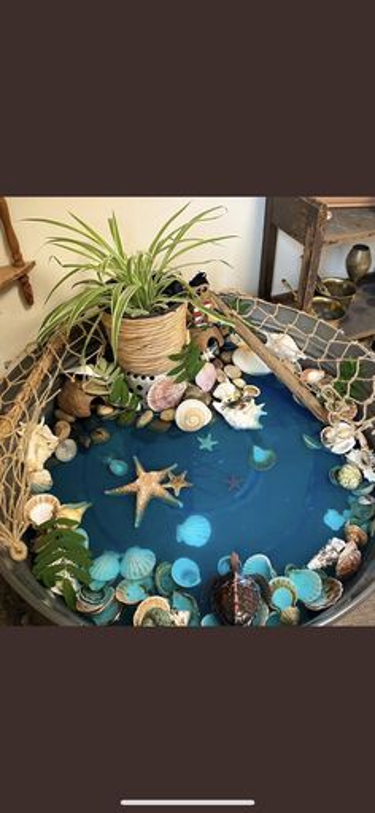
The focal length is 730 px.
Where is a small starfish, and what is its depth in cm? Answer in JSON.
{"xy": [146, 489], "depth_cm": 127.9}
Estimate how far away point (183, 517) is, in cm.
126.7
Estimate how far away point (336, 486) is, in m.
1.310
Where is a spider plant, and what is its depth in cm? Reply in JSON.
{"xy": [124, 271], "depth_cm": 130.1}
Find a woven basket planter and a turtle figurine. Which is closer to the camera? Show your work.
Woven basket planter: pixel (150, 341), depth ~ 130.1 cm
Turtle figurine: pixel (235, 595), depth ~ 112.6 cm
Compare the depths: 112.6 < 130.1
Answer: turtle figurine
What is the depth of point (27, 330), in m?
1.593
